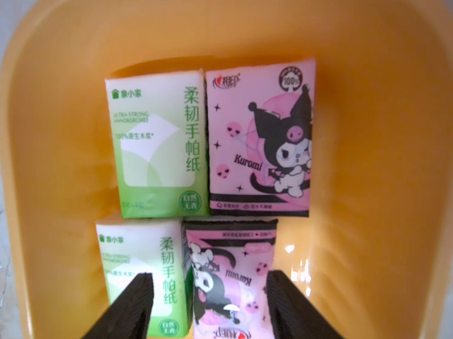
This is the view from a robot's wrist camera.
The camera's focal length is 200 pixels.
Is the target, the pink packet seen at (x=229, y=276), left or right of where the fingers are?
right
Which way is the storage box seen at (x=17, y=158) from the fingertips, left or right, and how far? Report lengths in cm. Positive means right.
-8.0
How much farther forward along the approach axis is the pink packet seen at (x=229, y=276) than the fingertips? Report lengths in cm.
1.3
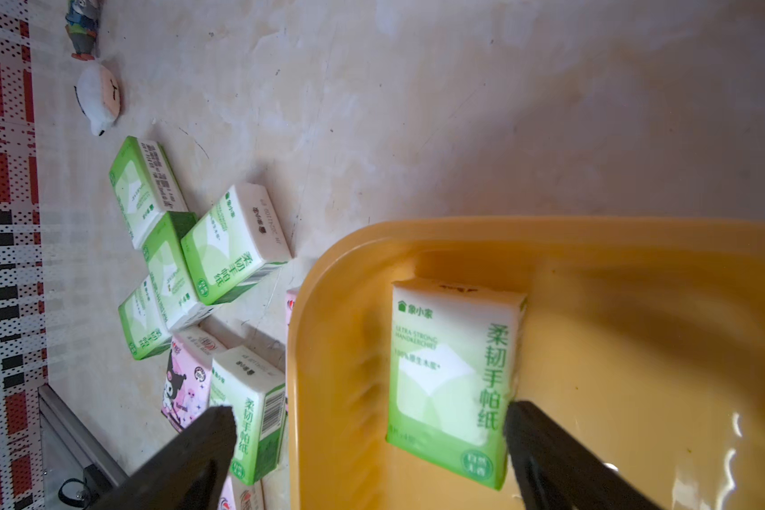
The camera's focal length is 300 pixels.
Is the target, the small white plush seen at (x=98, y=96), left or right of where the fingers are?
left
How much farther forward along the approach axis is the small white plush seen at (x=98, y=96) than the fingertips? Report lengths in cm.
25.0
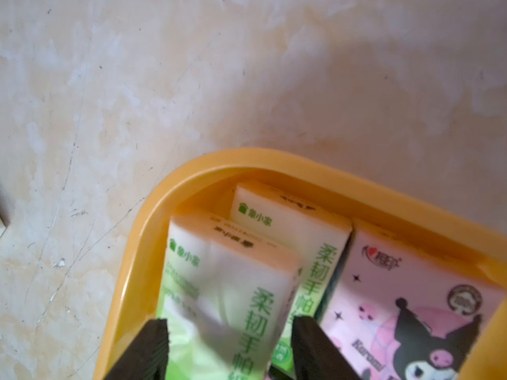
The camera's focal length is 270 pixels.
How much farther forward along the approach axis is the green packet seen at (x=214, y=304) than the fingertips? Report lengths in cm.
0.7
